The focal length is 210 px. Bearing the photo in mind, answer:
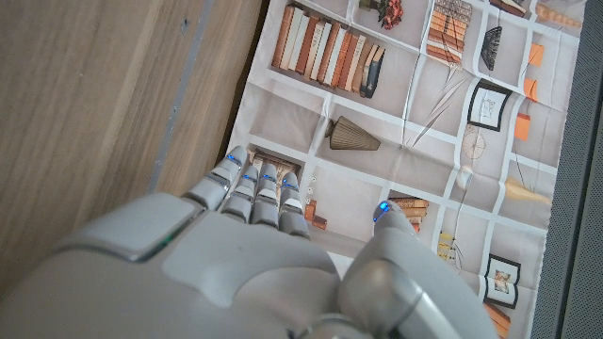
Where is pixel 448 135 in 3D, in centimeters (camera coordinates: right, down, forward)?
(38.3, -9.3, 53.2)

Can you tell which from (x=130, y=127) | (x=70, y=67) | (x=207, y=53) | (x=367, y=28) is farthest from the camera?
(x=367, y=28)

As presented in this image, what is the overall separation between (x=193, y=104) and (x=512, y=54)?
800mm

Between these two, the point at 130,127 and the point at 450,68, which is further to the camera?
the point at 450,68

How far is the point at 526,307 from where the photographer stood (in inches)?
21.20

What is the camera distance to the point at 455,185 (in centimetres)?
53.1

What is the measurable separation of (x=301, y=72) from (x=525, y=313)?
0.800 m

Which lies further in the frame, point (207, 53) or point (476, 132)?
point (476, 132)

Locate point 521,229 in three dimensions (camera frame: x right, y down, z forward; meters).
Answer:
(0.588, 0.133, 0.548)

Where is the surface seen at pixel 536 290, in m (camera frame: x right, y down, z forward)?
(0.623, 0.280, 0.545)

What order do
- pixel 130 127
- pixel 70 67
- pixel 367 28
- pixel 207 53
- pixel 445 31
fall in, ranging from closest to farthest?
pixel 70 67 → pixel 130 127 → pixel 207 53 → pixel 367 28 → pixel 445 31

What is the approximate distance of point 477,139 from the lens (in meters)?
0.540

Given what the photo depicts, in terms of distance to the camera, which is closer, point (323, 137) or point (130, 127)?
point (130, 127)

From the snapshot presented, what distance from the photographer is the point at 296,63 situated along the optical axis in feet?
1.599

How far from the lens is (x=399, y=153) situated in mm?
516

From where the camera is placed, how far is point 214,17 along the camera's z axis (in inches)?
11.22

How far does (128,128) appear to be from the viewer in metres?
0.191

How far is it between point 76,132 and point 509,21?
91.5cm

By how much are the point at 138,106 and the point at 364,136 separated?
0.435 m

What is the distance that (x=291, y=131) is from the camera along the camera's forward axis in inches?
19.27

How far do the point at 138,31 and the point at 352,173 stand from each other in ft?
1.461

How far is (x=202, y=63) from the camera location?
28.8 cm

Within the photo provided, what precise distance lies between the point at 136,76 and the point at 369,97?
1.530ft
